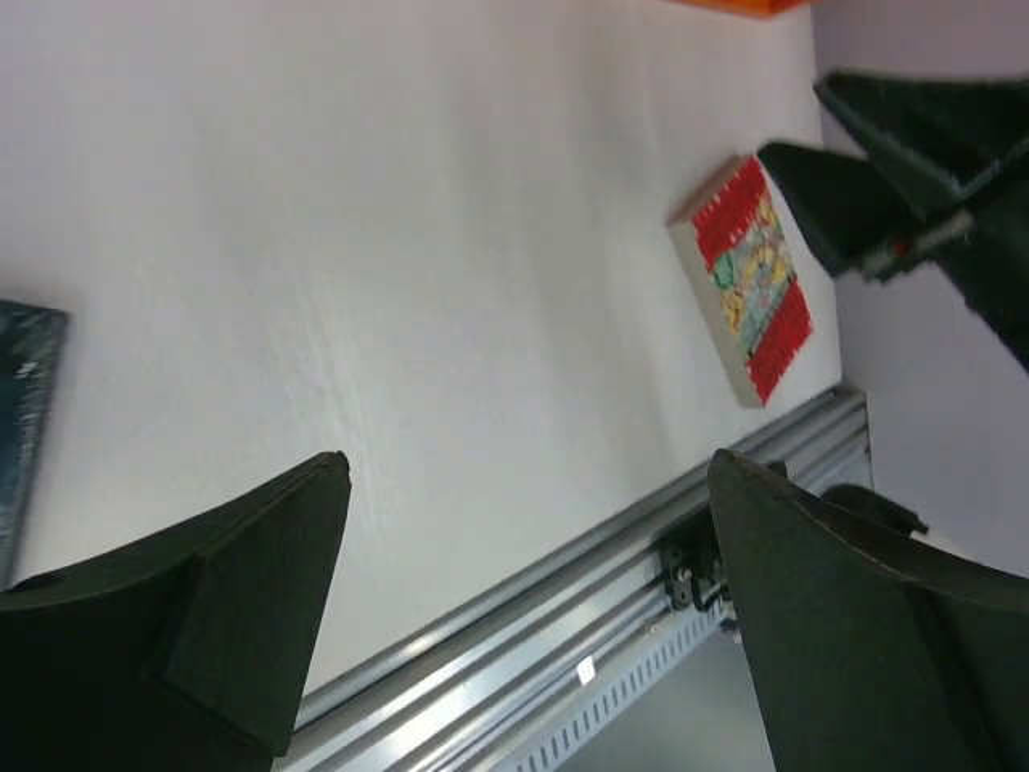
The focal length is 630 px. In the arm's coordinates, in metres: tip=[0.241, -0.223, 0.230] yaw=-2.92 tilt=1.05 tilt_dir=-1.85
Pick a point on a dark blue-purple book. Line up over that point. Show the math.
Dark blue-purple book: at (29, 330)
Going straight down, the gripper lands at: (253, 423)
Error right in the image ≈ -0.090 m
Error up in the image ≈ 0.041 m
Image right, in the arm's axes = (cos(yaw), sin(yaw)) = (cos(-2.92), sin(-2.92)) = (-0.976, -0.220)
Image up, in the arm's axes = (-sin(yaw), cos(yaw)) = (0.220, -0.976)
Move = error right × image right + error up × image up = -0.090 × (-0.976, -0.220) + 0.041 × (0.220, -0.976) = (0.097, -0.020) m
New position = tip + move = (0.241, -0.223) + (0.097, -0.020) = (0.338, -0.243) m
Length of the move = √(0.097² + (-0.020)²) = 0.099 m
Lined up already (within 0.02 m)? 0.099 ≥ 0.02, so no
